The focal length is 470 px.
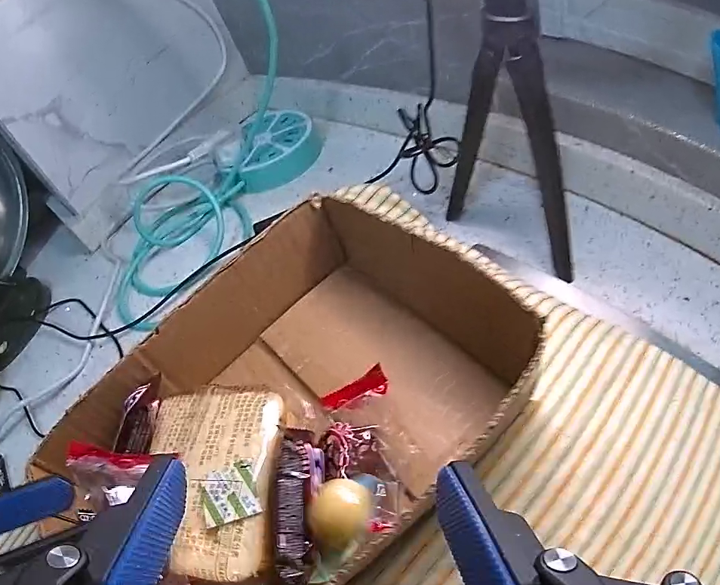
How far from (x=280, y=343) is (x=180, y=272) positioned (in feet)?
0.617

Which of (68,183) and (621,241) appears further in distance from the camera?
(68,183)

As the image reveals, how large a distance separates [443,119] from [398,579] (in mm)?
384

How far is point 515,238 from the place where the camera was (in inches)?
13.83

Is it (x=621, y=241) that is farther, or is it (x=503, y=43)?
(x=621, y=241)

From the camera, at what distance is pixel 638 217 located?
328mm

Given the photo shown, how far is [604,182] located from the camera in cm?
33.4

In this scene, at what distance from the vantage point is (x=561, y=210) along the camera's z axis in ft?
0.935

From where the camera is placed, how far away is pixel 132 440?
0.226 metres

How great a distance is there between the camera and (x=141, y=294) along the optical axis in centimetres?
42.1

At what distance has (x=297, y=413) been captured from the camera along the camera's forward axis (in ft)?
0.844

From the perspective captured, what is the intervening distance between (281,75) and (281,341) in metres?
0.398

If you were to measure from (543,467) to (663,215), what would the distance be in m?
0.232

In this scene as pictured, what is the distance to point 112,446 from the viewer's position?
0.254m

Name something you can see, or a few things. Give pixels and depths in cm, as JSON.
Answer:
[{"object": "striped mat", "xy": [681, 442], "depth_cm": 19.8}, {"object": "printed pack", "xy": [222, 442], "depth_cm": 21.8}, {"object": "yellow ball", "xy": [338, 503], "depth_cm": 17.1}, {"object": "cookie pack", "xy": [289, 509], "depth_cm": 18.2}]

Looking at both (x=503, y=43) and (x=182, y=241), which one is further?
(x=182, y=241)

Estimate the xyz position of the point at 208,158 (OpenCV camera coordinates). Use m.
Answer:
(-0.151, -0.140, 0.446)

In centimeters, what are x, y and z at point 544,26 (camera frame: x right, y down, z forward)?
(18.6, -26.5, 37.8)
